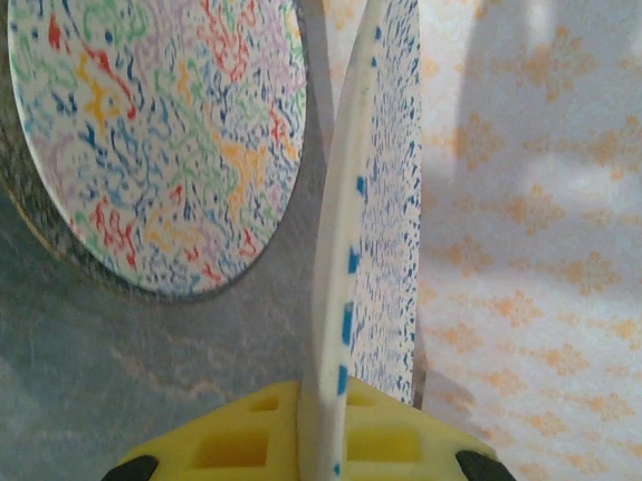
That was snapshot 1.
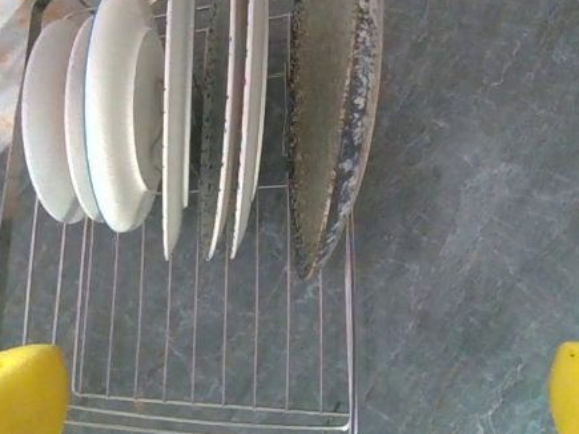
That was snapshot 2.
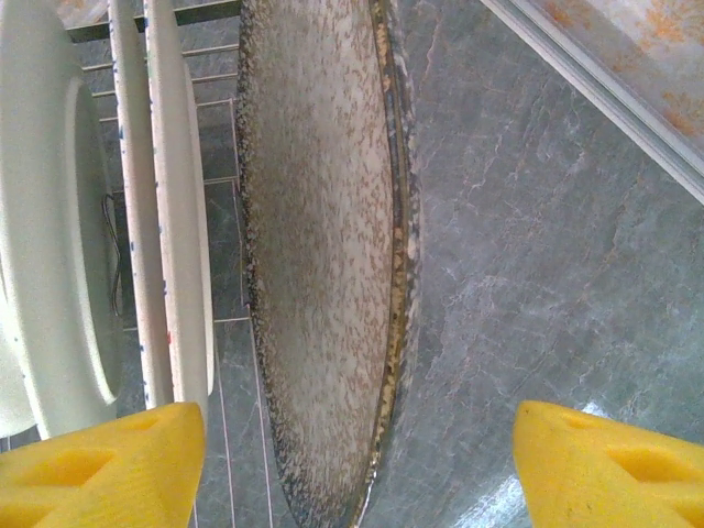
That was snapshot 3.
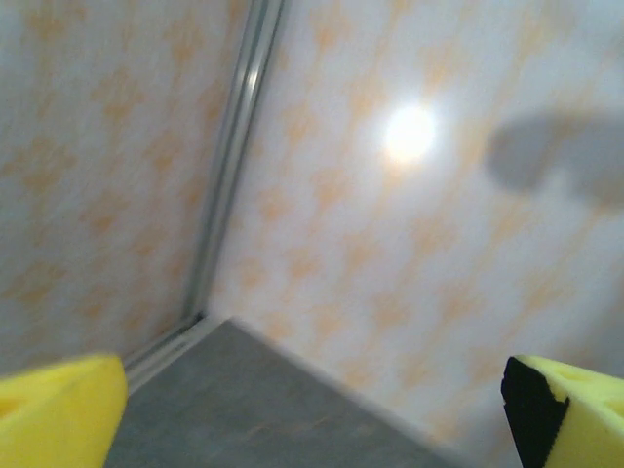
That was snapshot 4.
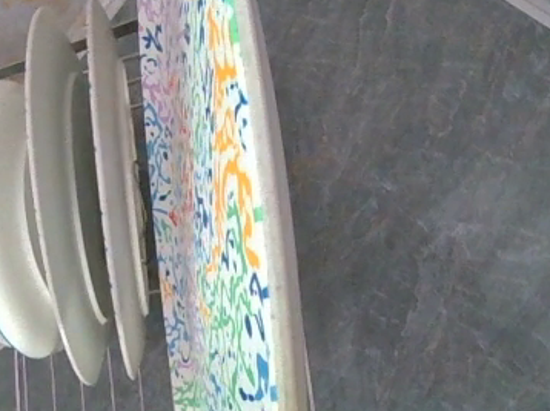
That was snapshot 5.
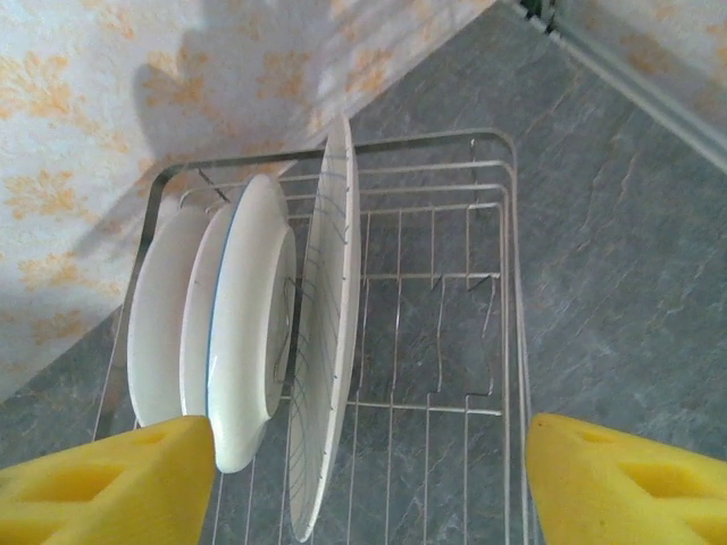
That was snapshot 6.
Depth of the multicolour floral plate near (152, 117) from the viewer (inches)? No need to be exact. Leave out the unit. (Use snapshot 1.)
9

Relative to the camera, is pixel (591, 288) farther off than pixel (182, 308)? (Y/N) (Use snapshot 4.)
N

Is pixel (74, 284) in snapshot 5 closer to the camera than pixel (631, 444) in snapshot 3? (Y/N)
N

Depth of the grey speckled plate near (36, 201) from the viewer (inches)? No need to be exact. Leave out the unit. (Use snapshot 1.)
7

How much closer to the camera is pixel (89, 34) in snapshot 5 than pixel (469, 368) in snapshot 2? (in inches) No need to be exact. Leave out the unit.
4

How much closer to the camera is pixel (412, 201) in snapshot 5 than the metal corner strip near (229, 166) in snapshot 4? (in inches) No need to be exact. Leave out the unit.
3

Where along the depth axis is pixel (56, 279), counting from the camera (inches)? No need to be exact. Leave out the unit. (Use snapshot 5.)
12

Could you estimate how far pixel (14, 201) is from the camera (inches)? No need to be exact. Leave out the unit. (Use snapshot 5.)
15

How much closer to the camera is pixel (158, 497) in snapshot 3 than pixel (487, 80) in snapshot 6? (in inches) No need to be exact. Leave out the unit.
15

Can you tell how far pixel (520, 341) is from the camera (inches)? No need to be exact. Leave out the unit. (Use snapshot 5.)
16

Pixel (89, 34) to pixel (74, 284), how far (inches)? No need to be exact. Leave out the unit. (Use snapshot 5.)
5

